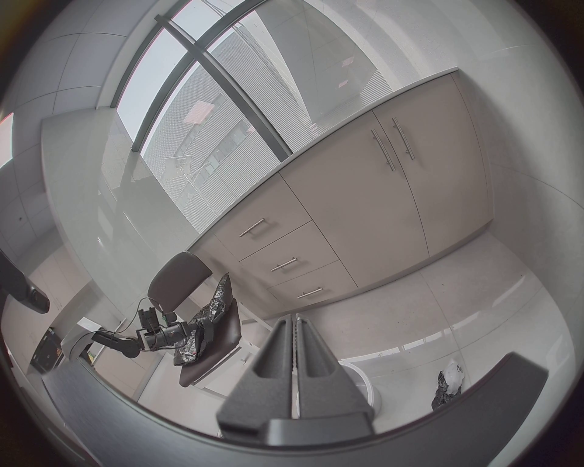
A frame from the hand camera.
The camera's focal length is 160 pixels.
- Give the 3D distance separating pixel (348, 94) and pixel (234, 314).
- Best guess: 132.5 centimetres.
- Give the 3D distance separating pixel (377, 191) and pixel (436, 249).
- Best guess: 41.7 centimetres.
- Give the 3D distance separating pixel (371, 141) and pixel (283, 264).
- Best guess: 59.8 centimetres.
